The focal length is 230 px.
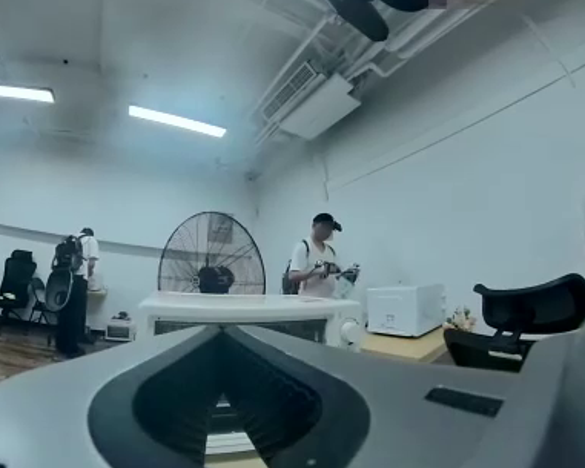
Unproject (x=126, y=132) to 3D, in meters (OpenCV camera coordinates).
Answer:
(-2.654, -1.678, 2.903)

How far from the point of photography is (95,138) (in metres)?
2.755

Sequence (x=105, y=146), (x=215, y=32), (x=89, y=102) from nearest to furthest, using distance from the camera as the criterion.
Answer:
(x=215, y=32) → (x=89, y=102) → (x=105, y=146)

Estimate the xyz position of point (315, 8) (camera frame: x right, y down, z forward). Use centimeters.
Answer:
(38.7, -223.5, 177.3)

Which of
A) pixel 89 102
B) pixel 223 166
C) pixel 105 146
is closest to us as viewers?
pixel 89 102

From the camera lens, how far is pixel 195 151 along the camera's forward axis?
3.749 metres

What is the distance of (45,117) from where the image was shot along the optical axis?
2.025 meters

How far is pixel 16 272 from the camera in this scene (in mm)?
1784

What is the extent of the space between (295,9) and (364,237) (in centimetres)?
250.6

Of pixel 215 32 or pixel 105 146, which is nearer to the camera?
pixel 215 32

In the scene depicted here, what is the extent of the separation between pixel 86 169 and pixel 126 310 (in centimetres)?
249.5

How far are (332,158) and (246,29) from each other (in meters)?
1.889

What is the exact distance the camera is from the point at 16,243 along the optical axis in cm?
191.7

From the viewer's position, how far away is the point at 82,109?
7.235 ft

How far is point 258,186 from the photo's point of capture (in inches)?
180.85

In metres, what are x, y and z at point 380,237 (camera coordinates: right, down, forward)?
(0.923, 0.039, 2.487)

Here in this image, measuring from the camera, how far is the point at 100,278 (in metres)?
2.638

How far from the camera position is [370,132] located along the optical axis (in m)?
2.593

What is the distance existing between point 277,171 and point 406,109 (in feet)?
7.935

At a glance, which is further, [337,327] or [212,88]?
[212,88]

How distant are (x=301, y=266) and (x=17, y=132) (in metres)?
4.950

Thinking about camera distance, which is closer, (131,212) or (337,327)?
(337,327)

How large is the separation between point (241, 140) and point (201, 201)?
1.349 meters
